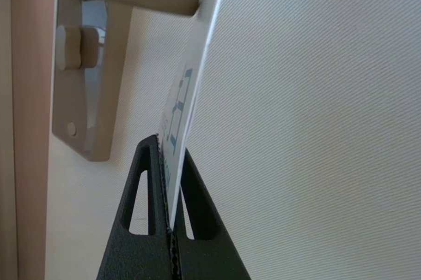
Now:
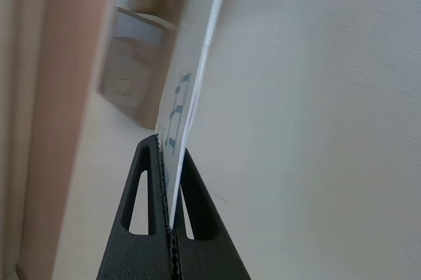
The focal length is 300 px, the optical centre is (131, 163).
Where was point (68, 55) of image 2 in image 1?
[35, 101]
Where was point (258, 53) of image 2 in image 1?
[165, 98]
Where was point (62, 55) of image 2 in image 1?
[31, 101]
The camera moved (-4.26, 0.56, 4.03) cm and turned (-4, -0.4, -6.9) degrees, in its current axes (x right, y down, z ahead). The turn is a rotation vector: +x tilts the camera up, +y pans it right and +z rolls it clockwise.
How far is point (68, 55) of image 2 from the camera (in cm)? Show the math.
Same point in image 1: (35, 101)
Lens distortion: small
Corrected for the turn = (35, 101) rotated by (4, 0.4, 6.9) degrees = (45, 68)
Disparity in x = 45 − 68 = -23 px
Pixels from centre = 45 − 131 = -86 px
Depth = (focal length × move right − pixels from centre × move ahead) / disparity = (300 × (-4.26) − (-86) × 4.03) / (-23) = (-1278 − (-346.58)) / (-23) = -931.42 / (-23) = 40.5 cm
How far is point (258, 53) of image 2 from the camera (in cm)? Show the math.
Same point in image 1: (165, 98)
Lens distortion: small
Corrected for the turn = (165, 98) rotated by (4, 0.4, 6.9) degrees = (177, 80)
Disparity in x = 177 − 258 = -81 px
Pixels from centre = 177 − 131 = 46 px
Depth = (focal length × move right − pixels from centre × move ahead) / disparity = (300 × (-4.26) − 46 × 4.03) / (-81) = (-1278 − 185.38) / (-81) = -1463.38 / (-81) = 18.1 cm
